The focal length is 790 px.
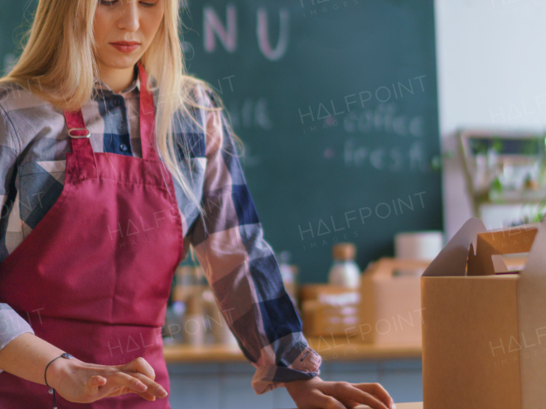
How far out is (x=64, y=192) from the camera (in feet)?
3.67

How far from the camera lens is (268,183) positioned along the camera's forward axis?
8.86 ft

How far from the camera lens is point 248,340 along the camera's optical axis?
1.14 meters

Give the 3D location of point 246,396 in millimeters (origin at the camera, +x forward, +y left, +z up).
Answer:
(2149, 71, -518)

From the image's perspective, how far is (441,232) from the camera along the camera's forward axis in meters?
2.78

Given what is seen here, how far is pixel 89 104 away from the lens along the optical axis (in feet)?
3.86

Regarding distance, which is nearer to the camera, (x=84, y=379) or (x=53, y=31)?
(x=84, y=379)

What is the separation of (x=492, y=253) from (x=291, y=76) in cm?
198

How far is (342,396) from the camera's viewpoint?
97cm

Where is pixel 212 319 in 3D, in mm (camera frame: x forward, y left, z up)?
(2461, 187, -355)

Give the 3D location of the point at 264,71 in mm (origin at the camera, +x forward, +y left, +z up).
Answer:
(2716, 28, 462)

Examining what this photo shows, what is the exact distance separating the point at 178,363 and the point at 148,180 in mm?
1048

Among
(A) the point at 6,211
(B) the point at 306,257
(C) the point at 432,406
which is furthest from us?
(B) the point at 306,257

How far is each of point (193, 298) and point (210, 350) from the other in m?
0.30

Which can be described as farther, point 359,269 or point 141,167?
point 359,269

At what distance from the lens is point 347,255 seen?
263 cm

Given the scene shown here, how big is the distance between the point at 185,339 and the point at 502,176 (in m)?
1.25

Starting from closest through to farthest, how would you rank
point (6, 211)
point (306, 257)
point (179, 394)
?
point (6, 211) → point (179, 394) → point (306, 257)

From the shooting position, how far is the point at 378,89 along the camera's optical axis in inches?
110

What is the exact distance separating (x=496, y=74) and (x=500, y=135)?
0.79 ft

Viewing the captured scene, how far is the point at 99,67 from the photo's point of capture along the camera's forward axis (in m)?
1.22

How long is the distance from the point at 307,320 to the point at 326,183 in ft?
1.62

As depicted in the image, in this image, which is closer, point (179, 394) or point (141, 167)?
point (141, 167)
